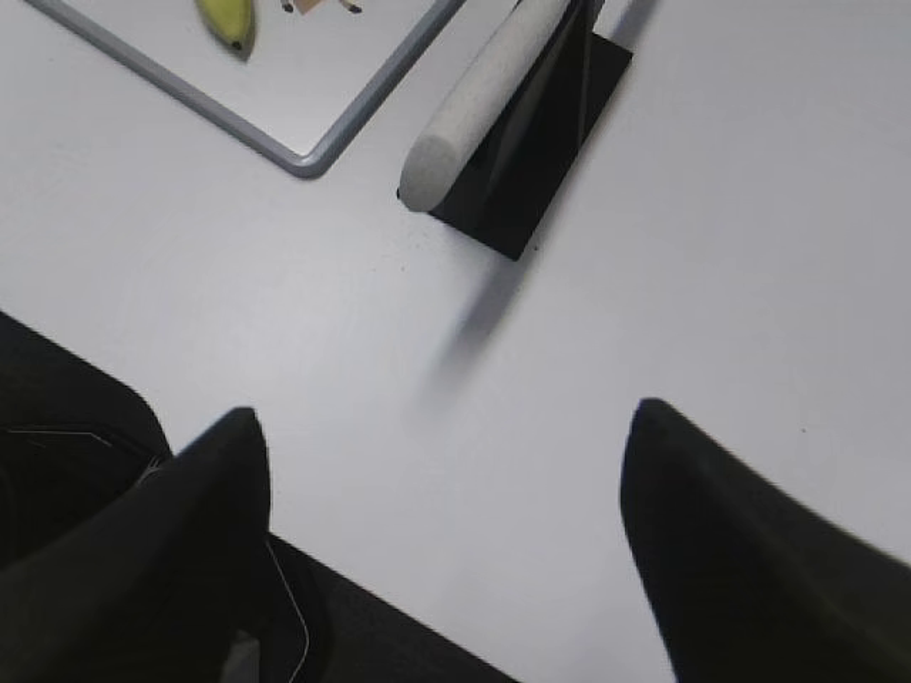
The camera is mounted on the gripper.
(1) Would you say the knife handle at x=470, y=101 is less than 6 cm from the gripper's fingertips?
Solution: No.
